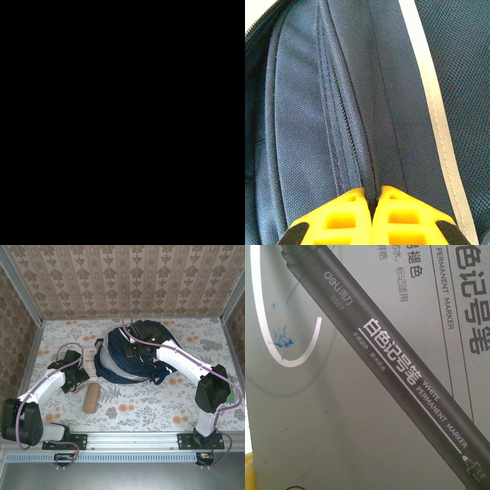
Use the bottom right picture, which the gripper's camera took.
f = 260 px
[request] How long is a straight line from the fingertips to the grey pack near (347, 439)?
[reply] Distance is 2.7 centimeters.
